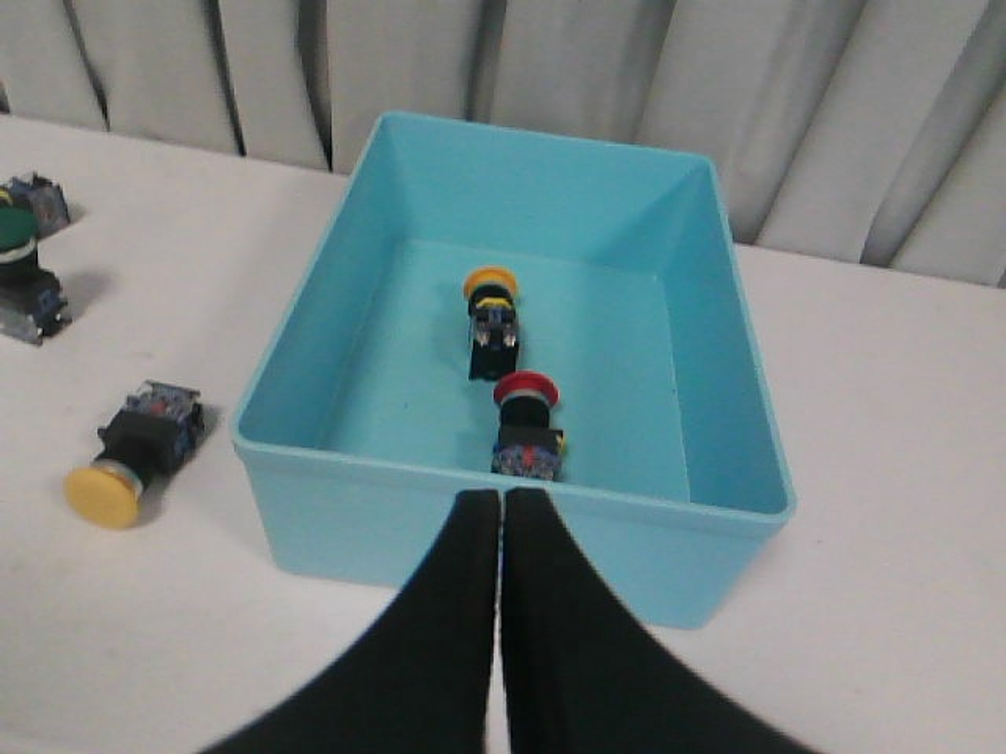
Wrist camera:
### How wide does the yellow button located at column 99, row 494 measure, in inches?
1.5 in wide.

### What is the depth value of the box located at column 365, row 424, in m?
About 0.466 m.

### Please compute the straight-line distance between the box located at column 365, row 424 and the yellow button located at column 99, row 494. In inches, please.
5.7 in or so.

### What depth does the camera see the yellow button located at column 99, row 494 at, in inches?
15.0 in.

